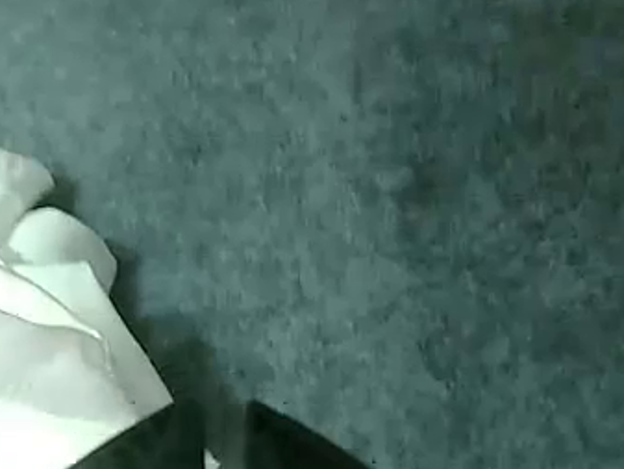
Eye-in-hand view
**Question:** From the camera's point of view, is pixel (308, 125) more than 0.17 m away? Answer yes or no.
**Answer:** yes

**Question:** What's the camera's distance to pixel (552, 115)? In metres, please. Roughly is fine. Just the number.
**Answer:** 0.26

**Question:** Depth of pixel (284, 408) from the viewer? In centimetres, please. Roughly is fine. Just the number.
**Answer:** 26

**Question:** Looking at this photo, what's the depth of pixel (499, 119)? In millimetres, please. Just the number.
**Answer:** 260

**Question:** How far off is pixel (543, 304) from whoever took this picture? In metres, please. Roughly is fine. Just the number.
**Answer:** 0.25

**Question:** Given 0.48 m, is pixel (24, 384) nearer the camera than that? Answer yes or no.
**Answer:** yes

